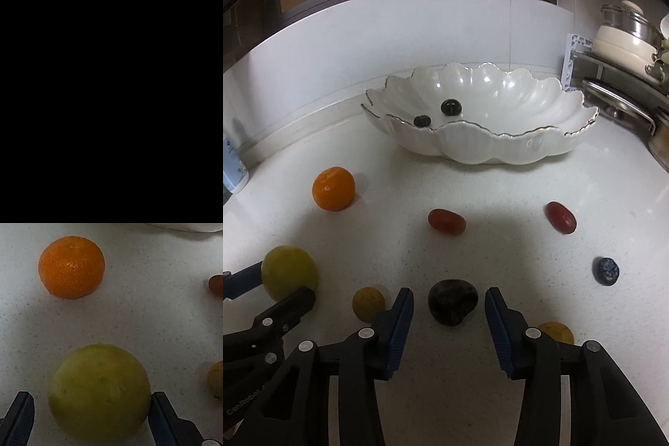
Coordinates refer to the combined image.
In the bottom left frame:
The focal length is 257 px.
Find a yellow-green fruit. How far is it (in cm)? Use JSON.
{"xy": [98, 392], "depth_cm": 9.8}
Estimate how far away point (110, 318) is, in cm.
17.0
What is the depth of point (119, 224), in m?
0.24
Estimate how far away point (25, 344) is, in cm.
15.9
